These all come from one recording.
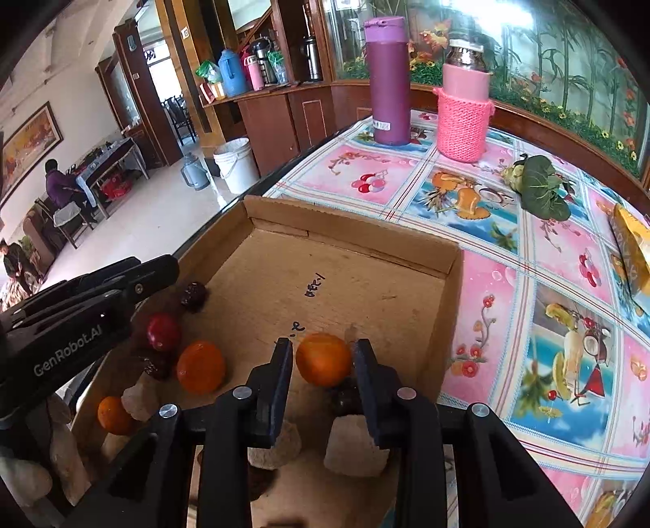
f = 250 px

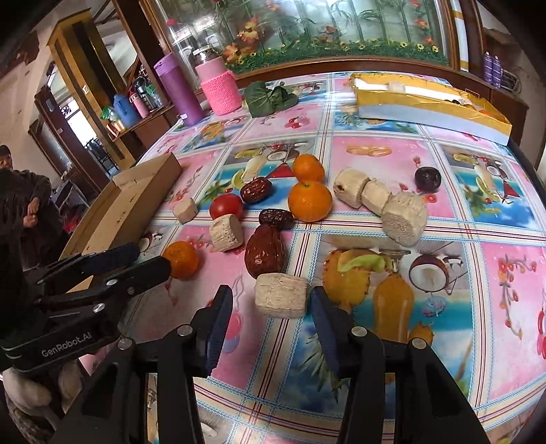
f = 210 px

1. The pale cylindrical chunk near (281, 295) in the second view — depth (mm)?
~119 mm
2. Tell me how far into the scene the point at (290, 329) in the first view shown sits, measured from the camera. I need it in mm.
~173 mm
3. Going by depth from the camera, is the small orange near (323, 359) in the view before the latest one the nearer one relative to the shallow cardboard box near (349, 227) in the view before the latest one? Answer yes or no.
yes
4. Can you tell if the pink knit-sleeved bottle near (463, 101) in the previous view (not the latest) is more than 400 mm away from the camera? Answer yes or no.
no
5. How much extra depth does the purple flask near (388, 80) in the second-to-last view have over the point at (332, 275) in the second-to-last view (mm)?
~65 mm
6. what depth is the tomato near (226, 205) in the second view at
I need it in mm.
~180 mm
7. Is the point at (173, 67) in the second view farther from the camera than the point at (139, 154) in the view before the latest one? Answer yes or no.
no
